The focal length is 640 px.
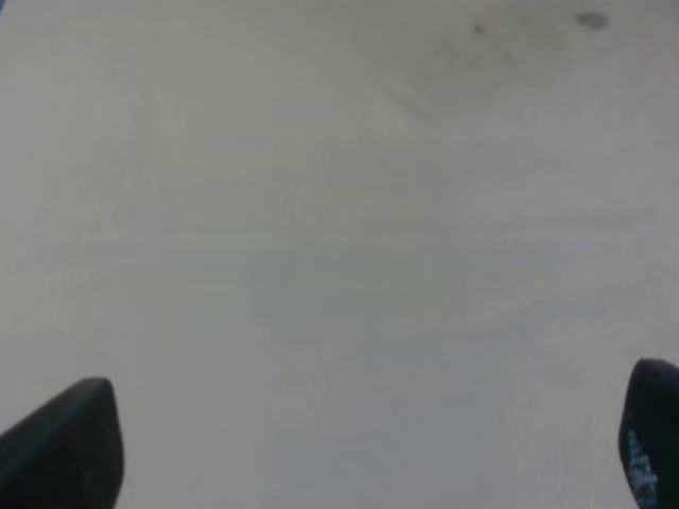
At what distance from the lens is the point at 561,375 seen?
1.368 feet

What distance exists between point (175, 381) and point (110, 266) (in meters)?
0.094

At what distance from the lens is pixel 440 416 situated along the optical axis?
0.407 meters

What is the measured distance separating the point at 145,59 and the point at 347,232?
0.217 m

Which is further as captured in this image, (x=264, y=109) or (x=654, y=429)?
(x=264, y=109)

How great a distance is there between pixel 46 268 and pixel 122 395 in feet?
0.350

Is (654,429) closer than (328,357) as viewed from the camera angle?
Yes

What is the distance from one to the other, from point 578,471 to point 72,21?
499 millimetres

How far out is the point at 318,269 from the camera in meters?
0.444

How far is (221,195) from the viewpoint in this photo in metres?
0.465

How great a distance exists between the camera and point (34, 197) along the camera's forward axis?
467 mm

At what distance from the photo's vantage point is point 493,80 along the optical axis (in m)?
0.503

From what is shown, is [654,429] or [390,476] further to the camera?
[390,476]

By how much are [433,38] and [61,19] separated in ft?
0.987

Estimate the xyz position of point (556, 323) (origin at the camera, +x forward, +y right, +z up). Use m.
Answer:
(0.430, 0.145, -0.048)

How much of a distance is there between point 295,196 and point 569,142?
0.207m

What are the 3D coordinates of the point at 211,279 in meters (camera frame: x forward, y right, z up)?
(0.442, -0.087, -0.019)

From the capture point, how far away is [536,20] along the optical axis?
20.69 inches

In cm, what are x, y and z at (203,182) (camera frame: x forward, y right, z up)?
(46.9, -9.8, 5.0)

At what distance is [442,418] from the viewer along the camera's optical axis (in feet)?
1.333

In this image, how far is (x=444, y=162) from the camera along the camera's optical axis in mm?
475
